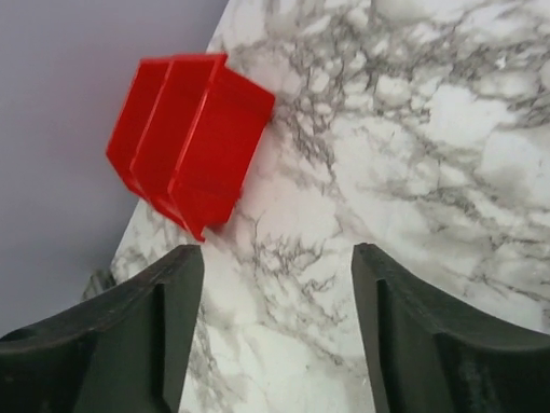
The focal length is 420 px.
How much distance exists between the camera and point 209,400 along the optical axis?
39.6 centimetres

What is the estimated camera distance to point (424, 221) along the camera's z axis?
27.5 centimetres

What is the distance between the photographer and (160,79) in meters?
0.560

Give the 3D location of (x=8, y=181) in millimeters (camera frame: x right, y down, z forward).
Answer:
(-374, -35, 606)

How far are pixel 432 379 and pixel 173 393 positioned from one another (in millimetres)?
75

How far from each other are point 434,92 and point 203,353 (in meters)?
0.319

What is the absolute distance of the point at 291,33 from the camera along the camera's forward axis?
18.19 inches

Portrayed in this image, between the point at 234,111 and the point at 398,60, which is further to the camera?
the point at 234,111

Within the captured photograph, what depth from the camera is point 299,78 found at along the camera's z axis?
42.7 centimetres

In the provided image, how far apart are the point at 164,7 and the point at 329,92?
1.202 ft

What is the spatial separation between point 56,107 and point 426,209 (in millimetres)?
537

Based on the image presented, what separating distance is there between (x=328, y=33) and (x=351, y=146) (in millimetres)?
138

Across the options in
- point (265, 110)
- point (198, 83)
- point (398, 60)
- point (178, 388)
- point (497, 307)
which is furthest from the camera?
point (198, 83)

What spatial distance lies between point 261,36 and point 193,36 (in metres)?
0.186

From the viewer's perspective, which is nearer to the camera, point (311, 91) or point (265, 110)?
point (311, 91)

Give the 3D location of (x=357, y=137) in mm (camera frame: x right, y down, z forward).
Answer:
(68, -56, 343)

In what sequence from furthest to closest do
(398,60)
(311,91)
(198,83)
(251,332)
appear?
(198,83) → (311,91) → (251,332) → (398,60)

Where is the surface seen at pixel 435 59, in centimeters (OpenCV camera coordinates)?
(11.8, -10.8, 30.4)

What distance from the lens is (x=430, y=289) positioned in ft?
0.322

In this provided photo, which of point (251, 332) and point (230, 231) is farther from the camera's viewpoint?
point (230, 231)

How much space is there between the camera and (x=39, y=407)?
59 millimetres

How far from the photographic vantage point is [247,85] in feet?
1.383

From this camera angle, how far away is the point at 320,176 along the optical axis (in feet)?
1.192
